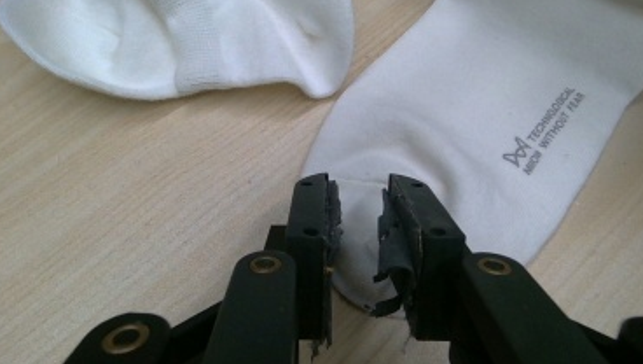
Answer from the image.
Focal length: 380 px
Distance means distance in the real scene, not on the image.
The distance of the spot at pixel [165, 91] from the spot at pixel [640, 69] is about 18 centimetres.
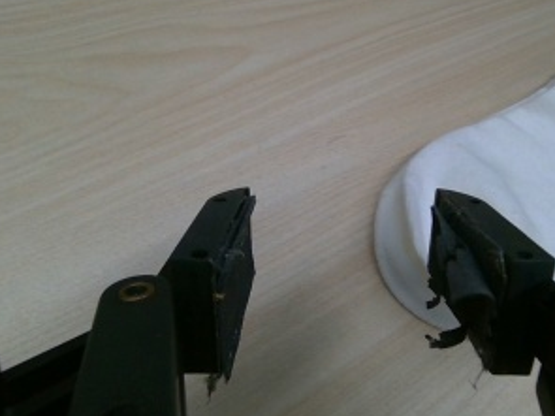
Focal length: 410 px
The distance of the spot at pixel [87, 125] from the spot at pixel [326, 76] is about 10 centimetres.
